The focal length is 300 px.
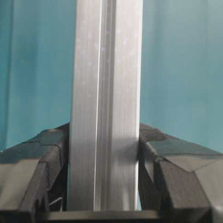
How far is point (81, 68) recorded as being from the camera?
123mm

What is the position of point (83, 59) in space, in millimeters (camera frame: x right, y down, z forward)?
(-12, -22, 123)

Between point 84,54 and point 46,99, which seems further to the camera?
point 46,99

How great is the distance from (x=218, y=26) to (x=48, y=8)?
307mm

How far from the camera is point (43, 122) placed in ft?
1.662

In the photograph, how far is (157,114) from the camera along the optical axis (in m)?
0.512

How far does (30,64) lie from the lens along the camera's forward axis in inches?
20.34

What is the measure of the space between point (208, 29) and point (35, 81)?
0.320 metres

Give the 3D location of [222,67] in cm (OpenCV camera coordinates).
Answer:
(19.5, -7.8, 52.4)

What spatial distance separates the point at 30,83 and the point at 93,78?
0.414 metres

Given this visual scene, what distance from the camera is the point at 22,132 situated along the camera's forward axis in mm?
504

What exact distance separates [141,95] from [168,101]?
0.047m

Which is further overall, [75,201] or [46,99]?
[46,99]

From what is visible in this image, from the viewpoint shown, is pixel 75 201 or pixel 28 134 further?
pixel 28 134

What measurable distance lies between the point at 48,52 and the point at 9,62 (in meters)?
0.072

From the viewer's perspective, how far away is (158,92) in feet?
1.694

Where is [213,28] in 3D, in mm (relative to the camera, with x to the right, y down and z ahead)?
(182, -150, 532)

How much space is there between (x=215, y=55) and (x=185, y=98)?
0.310 ft

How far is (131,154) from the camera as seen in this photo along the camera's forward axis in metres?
0.123

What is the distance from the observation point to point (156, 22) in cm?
52.8

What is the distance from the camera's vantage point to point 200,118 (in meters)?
0.513
